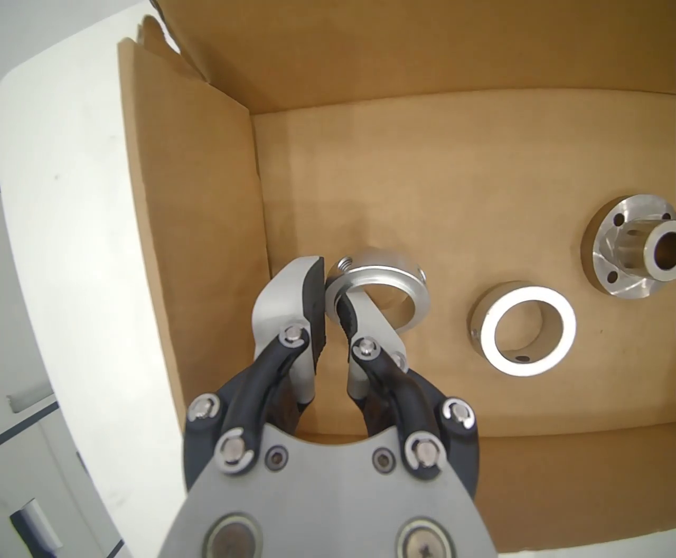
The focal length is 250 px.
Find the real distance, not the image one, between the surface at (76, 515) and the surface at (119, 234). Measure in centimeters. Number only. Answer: 58.9
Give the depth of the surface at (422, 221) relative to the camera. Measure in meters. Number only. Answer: 0.137
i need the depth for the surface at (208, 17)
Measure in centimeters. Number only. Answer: 8.6
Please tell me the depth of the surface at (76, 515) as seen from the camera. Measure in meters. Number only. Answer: 0.386
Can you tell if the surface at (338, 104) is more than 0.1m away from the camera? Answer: yes
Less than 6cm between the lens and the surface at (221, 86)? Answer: no
